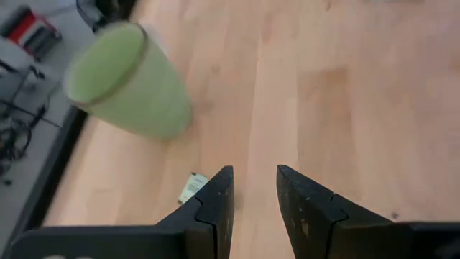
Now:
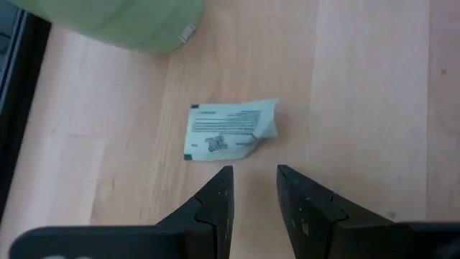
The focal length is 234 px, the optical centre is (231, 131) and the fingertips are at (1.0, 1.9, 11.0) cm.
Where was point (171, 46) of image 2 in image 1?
[171, 135]
